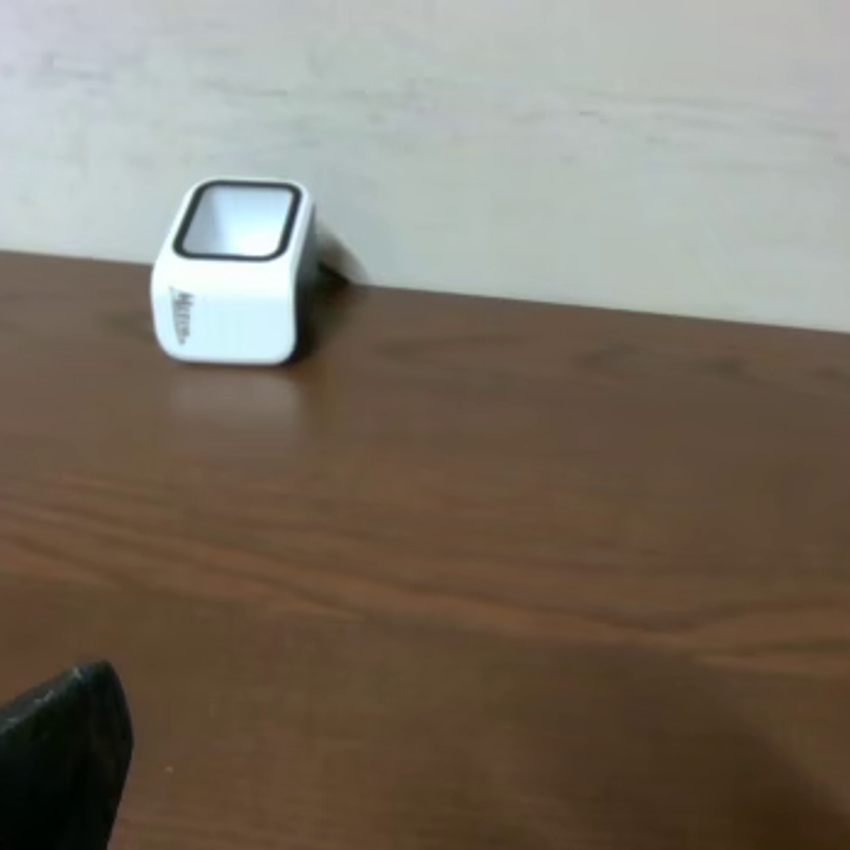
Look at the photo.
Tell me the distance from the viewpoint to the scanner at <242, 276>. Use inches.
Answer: Depth: 19 in.
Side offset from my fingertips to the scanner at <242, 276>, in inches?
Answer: 7 in to the left, more or less.
